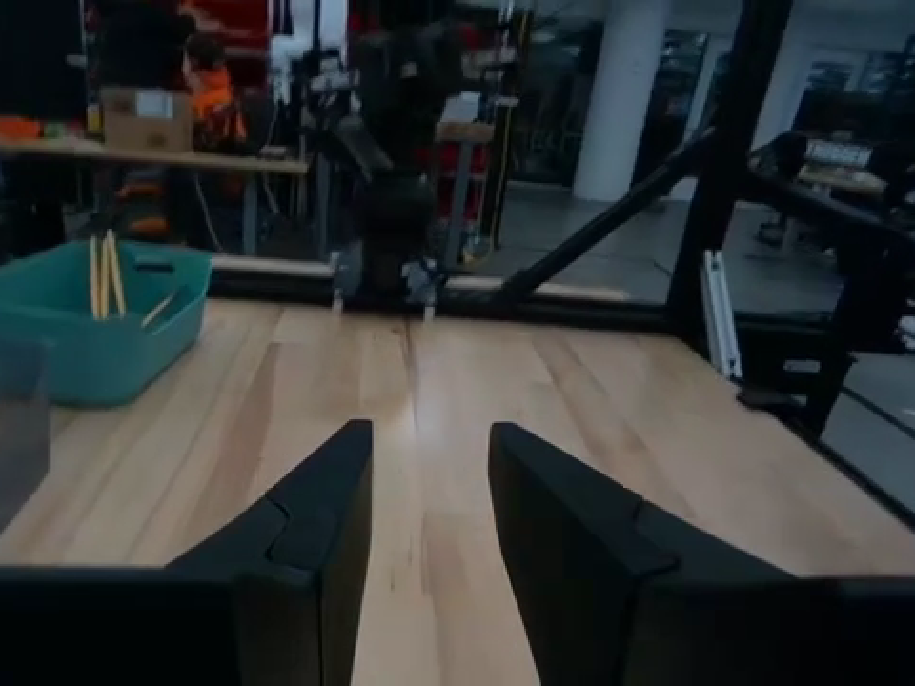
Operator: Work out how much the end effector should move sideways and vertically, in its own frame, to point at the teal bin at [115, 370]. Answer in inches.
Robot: 8.3 left, 4.6 down
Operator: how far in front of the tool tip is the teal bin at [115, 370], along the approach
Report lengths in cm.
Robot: 32.9
